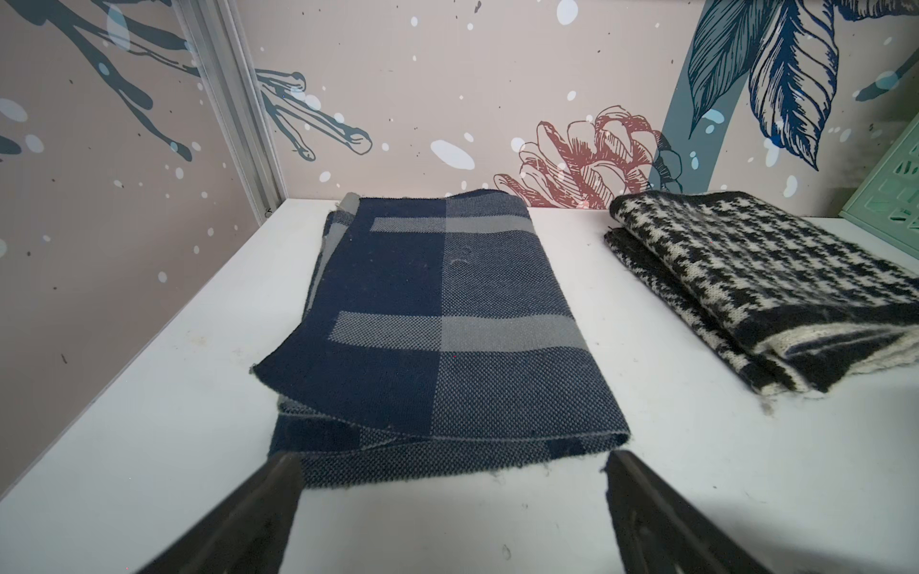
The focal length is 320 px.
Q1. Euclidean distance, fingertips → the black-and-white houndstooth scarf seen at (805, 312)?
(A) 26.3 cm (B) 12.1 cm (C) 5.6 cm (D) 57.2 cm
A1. (A)

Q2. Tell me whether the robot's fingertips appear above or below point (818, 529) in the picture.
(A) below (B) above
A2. (B)

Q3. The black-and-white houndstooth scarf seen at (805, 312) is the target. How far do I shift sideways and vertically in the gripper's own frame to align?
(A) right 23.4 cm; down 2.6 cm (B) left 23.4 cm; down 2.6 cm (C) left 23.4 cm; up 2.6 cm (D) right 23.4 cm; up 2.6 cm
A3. (A)

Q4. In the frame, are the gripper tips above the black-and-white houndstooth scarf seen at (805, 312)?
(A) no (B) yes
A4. (A)

